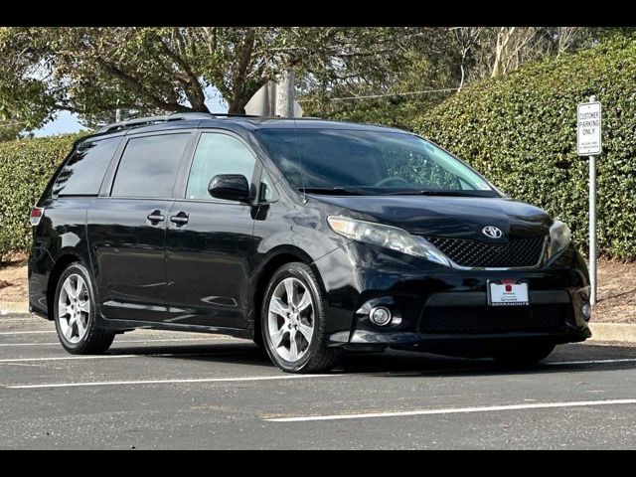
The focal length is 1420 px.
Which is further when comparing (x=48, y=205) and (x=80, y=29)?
(x=80, y=29)

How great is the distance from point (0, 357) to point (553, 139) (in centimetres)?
781

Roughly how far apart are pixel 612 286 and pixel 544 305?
20.3 ft

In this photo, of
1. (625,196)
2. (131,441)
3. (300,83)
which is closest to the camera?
(131,441)

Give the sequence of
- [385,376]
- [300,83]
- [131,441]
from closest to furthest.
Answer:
1. [131,441]
2. [385,376]
3. [300,83]

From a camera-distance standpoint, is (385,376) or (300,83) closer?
(385,376)

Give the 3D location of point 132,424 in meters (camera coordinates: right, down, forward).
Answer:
(-0.92, 0.93, 7.05)

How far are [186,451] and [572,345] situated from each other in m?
6.44

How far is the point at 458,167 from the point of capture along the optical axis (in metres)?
10.8

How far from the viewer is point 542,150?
55.2 feet

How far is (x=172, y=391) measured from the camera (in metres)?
8.58

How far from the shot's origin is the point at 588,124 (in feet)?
47.0

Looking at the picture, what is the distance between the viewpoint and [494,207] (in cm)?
955

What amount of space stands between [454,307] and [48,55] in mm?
18477

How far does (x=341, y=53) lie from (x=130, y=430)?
20.3 meters

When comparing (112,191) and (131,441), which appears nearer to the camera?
(131,441)

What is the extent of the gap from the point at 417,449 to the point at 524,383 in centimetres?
277

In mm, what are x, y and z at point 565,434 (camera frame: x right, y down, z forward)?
(1143, 905, 6531)

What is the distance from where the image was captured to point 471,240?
9125mm

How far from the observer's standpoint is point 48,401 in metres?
8.04

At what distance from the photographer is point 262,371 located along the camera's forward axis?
9.82 metres

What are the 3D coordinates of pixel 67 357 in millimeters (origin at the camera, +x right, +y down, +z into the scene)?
(-1991, 942, 11242)

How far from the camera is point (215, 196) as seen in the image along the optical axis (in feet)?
32.9
